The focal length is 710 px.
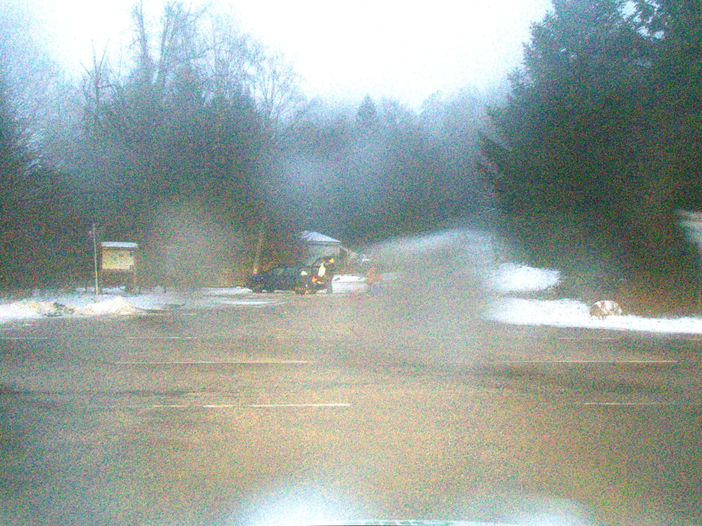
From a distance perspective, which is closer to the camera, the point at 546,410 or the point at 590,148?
the point at 546,410

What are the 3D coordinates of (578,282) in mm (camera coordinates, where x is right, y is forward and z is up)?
(12139, 37713, -1016)

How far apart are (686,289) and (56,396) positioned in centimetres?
1993

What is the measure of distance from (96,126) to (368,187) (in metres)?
37.5

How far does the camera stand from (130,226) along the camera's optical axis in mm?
33695

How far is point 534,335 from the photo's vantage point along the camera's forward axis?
15.2 meters

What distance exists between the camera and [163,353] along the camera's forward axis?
38.5 ft

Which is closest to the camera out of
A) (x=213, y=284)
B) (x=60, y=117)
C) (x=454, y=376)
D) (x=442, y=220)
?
(x=454, y=376)

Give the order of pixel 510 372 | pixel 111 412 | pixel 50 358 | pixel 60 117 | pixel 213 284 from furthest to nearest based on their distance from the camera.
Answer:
pixel 213 284 > pixel 60 117 > pixel 50 358 > pixel 510 372 > pixel 111 412

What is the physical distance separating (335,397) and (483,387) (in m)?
1.95

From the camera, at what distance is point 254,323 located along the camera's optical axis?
18084mm

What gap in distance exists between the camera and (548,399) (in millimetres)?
8058

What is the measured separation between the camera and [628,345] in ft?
45.1

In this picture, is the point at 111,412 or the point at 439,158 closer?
the point at 111,412

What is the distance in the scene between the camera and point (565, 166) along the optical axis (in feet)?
110

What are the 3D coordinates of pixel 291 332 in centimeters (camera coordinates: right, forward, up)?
(-135, 1606, -150)

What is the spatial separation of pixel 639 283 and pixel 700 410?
16339 mm

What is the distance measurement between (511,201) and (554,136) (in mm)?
4617

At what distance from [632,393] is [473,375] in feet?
6.80

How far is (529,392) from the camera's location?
8574 mm

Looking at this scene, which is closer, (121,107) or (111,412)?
(111,412)

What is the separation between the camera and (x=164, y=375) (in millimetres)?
9516

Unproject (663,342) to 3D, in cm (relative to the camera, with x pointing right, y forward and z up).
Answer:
(629, 1419, -152)
